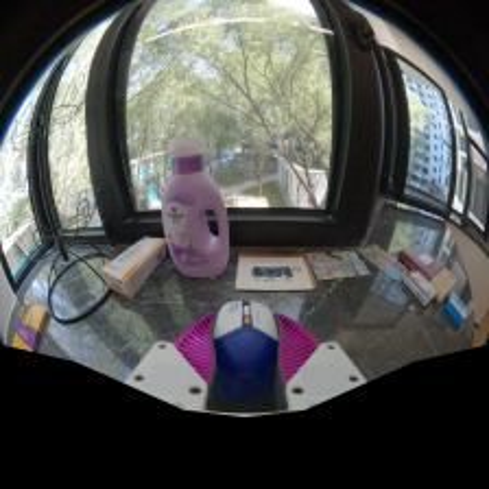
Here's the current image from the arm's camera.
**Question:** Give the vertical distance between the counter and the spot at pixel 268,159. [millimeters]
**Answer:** 207 millimeters

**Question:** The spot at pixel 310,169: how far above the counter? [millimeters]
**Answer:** 190 millimeters

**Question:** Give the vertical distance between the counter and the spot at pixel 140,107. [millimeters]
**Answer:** 380 millimeters

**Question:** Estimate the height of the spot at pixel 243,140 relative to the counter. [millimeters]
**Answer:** 253 millimeters

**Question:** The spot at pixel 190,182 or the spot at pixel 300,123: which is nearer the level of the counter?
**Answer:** the spot at pixel 190,182

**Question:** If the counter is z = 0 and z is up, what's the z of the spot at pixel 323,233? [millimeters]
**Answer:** 42 millimeters

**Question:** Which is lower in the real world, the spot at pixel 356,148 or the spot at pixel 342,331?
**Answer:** the spot at pixel 342,331

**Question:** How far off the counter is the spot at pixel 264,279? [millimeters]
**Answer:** 0 millimeters

